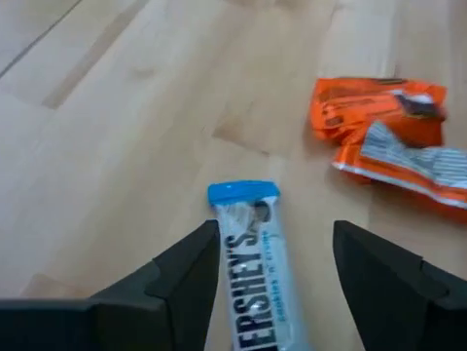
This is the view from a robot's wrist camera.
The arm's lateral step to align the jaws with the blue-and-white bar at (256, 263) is 0.7 cm left.
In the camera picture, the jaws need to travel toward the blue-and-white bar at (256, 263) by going down.
